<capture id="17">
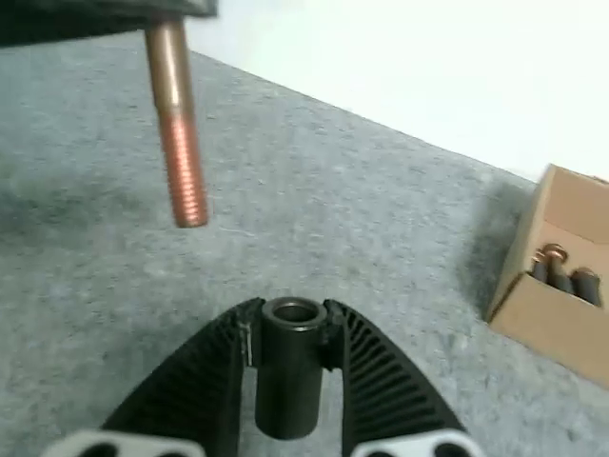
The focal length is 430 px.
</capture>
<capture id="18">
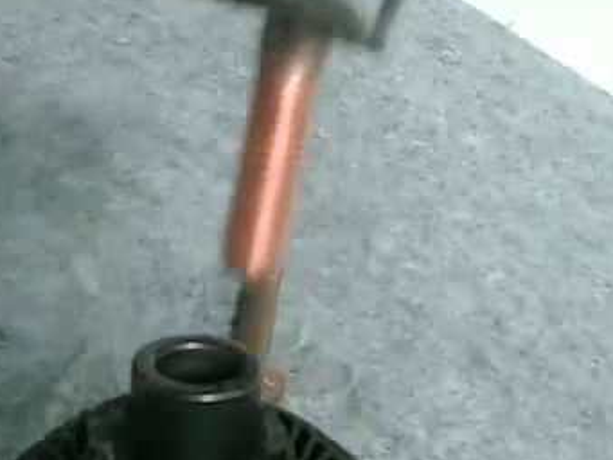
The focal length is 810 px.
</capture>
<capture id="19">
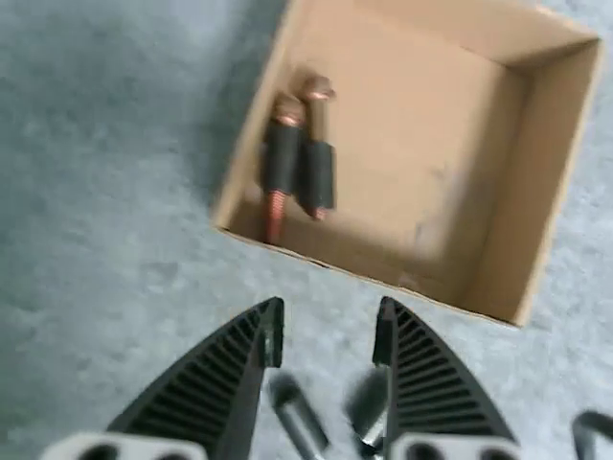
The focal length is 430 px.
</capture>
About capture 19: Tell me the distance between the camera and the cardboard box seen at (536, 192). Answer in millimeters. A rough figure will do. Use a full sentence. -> Looking through the camera, the cardboard box seen at (536, 192) is about 221 millimetres away.
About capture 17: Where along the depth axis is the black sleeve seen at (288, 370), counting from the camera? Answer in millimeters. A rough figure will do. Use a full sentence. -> The z-distance from the camera to the black sleeve seen at (288, 370) is 107 millimetres.
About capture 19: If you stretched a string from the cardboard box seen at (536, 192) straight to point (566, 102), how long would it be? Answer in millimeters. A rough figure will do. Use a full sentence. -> As the crow flies, the cardboard box seen at (536, 192) to point (566, 102) is 48 millimetres.
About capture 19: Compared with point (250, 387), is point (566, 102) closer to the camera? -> no
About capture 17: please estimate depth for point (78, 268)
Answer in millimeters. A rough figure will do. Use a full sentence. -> The camera depth at point (78, 268) is 249 millimetres.
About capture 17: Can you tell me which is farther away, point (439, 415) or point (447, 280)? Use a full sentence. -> Depth comparison of point (439, 415) and point (447, 280): the farther is point (447, 280).
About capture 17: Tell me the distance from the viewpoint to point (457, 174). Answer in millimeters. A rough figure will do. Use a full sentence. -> Along the camera's viewing axis, point (457, 174) is 402 millimetres out.
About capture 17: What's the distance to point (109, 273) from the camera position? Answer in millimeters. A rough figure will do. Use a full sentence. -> Measured from the camera, point (109, 273) is 249 millimetres away.
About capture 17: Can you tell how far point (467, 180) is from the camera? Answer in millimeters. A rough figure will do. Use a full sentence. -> Seen from the camera, point (467, 180) lies at a depth of 398 millimetres.
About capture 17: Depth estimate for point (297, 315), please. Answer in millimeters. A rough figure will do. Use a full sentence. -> Point (297, 315) sits 118 millimetres from the camera.
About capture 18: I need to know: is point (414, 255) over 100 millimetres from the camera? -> yes
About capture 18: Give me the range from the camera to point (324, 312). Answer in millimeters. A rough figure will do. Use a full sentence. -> The depth of point (324, 312) is 255 millimetres.
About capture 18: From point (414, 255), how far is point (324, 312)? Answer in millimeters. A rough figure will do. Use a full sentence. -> Point (414, 255) and point (324, 312) sit about 50 millimetres from each other.
